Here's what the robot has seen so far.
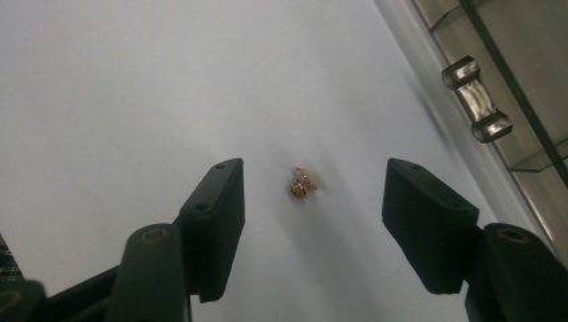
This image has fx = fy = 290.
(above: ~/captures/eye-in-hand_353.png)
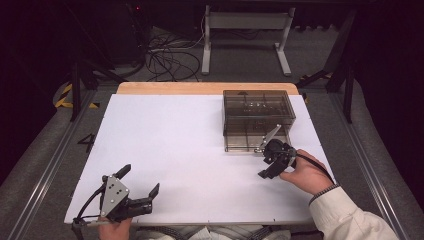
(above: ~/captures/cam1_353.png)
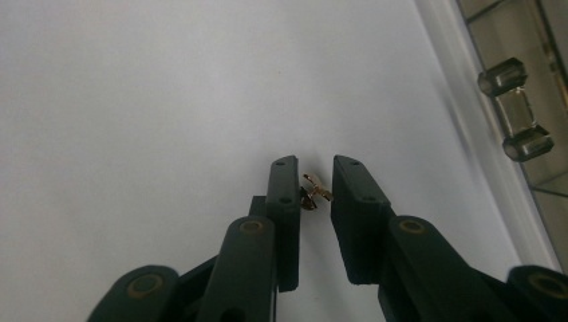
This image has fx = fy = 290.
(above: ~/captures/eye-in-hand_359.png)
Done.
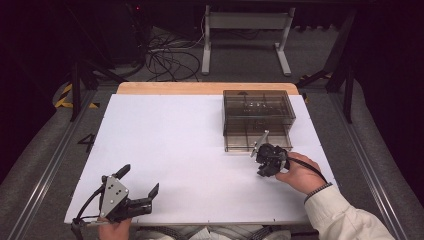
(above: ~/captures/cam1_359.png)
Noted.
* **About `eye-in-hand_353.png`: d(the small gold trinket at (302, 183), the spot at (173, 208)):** 2.5 inches.
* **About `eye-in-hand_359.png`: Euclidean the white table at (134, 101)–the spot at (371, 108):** 3.6 inches.
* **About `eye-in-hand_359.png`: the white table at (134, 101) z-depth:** 4.4 inches.
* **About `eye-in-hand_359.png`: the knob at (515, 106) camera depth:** 3.9 inches.
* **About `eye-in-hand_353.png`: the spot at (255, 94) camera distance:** 5.4 inches.
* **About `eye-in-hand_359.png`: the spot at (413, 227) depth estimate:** 2.6 inches.
